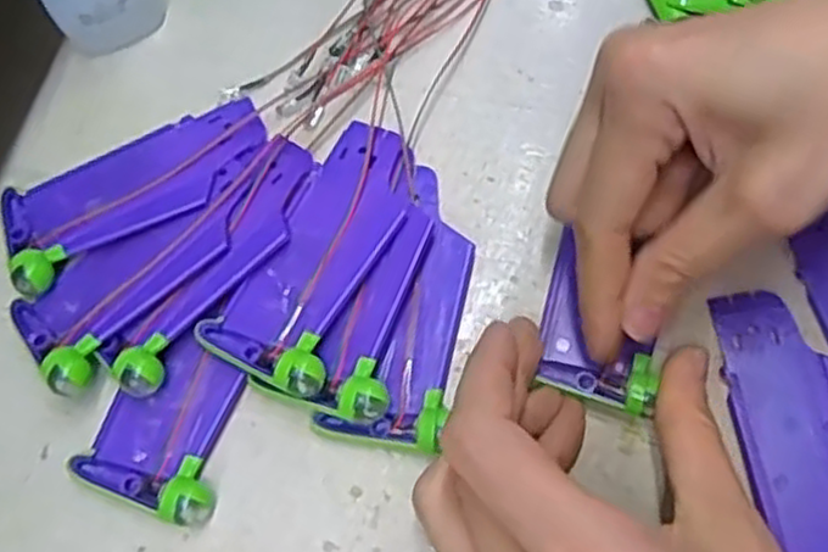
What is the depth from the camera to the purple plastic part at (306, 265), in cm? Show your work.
Edges: (400, 137), (231, 364)
Physical size across the line of sight: about 8.9 cm
Size in pixels = sqrt((400 - 231)^2 + (364 - 137)^2) = 283 px
Focal length: about 850 px
Distance = focal length * physical size / size in pixels = 850 * 8.9 / 283 = 26.7 cm
